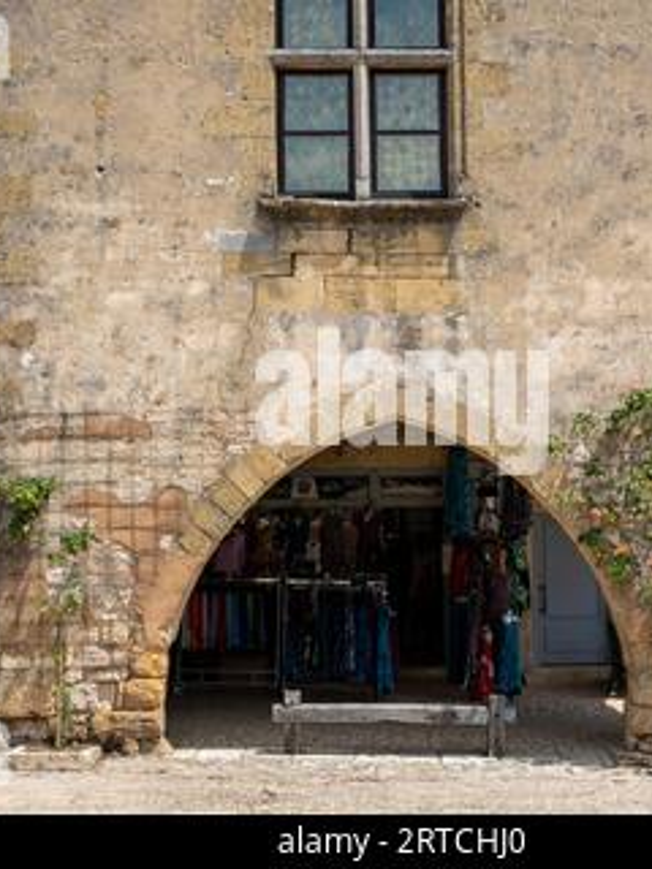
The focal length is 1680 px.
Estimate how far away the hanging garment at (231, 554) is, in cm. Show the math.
Endpoints: (240, 526), (227, 577)
Physical span ≈ 41.0 cm
Apparent span = √((240 − 227)² + (577 − 526)²) = 53 px
Depth = focal length × physical span ÷ apparent span = 1680 × 41.0 ÷ 53 = 1299.6 cm
